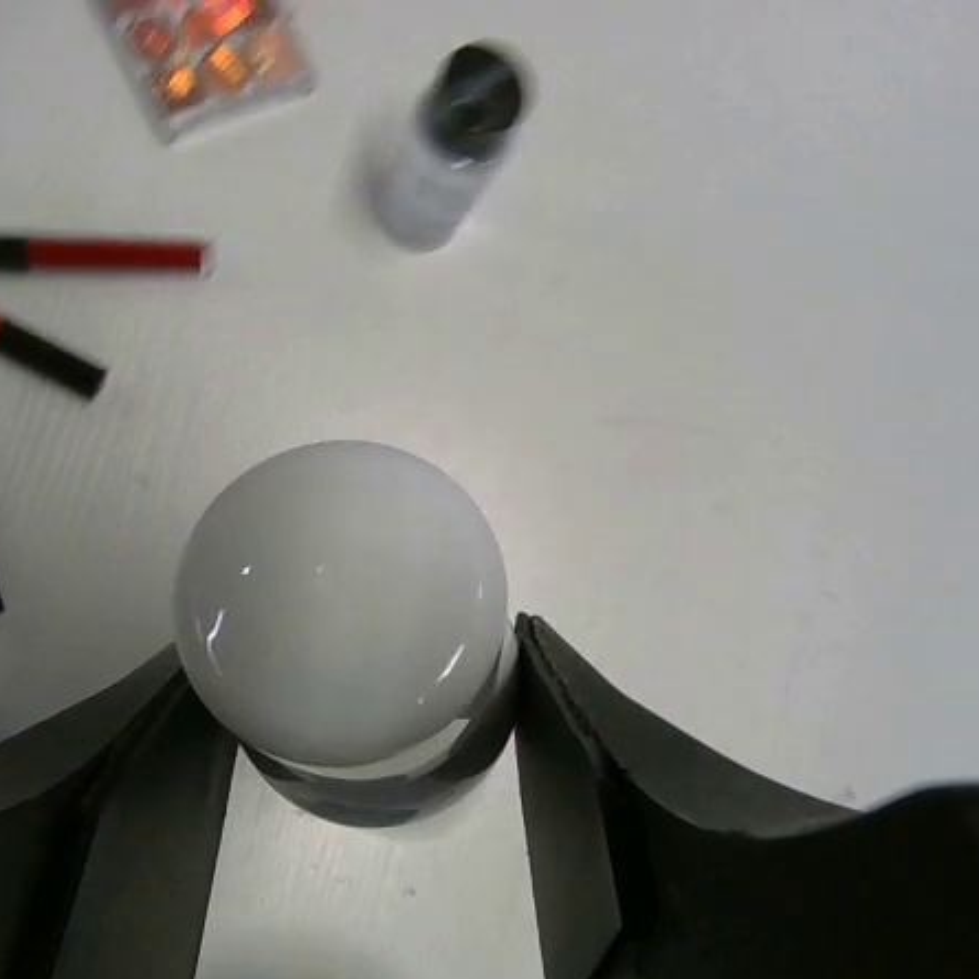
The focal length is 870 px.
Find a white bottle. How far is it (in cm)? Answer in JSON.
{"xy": [456, 137], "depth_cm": 27.6}
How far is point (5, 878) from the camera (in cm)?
6.4
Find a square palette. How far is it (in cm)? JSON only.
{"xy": [203, 60], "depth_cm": 33.7}
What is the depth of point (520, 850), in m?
0.346
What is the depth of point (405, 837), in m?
0.335
